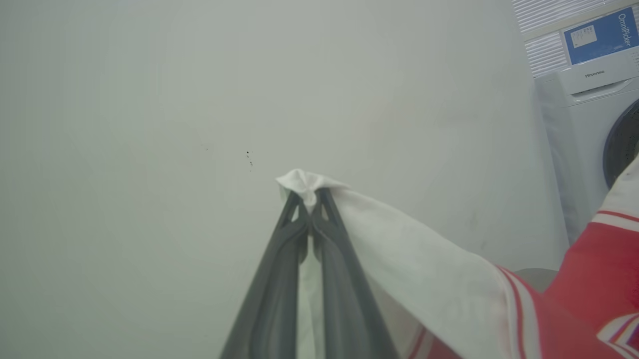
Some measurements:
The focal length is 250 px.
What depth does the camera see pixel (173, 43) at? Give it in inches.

~18.2 in

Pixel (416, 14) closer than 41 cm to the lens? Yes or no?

no

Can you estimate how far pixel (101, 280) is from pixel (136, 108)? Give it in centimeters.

~32.1 cm

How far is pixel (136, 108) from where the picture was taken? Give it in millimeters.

~445 mm

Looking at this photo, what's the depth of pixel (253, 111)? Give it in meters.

~0.492 m

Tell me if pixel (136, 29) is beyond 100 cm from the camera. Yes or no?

no

